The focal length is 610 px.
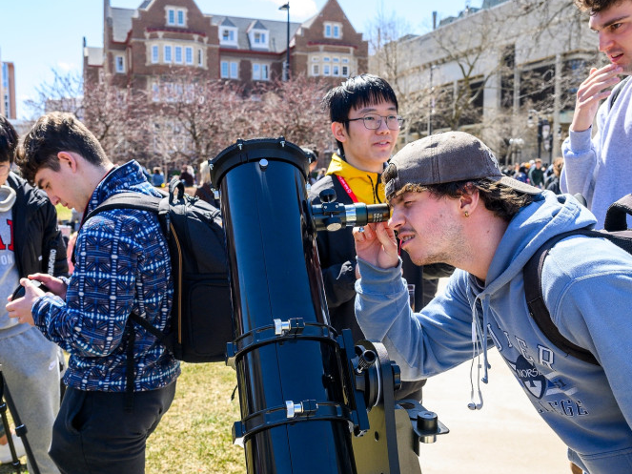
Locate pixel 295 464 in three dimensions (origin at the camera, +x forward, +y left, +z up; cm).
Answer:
(116, 4, -44)

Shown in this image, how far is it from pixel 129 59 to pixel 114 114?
923 inches

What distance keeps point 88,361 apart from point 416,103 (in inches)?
890

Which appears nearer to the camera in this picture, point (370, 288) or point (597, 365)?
point (597, 365)

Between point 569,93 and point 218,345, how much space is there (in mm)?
10486

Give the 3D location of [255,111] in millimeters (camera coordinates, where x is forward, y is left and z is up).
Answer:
(33583, 3302, 6942)

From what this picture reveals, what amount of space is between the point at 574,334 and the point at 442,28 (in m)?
36.5

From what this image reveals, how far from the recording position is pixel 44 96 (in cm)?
2843

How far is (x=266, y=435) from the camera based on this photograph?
122 centimetres

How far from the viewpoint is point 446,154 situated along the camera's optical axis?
1607 millimetres

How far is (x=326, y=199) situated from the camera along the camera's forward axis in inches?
98.6

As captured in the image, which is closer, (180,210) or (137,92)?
(180,210)

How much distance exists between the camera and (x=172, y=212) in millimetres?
2256

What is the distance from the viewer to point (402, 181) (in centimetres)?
166

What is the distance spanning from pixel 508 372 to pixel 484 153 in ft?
14.3

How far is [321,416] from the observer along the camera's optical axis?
1219 mm

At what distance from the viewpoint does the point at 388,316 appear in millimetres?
1868

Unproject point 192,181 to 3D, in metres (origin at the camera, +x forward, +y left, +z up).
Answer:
(16.65, 3.38, 1.51)

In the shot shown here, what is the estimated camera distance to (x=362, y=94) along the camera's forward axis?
9.58 ft

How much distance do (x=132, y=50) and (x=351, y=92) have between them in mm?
49985

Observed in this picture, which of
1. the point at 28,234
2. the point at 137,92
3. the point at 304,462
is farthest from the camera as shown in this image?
the point at 137,92

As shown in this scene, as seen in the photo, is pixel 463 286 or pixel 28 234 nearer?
pixel 463 286

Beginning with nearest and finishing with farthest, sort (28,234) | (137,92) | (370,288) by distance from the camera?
(370,288), (28,234), (137,92)
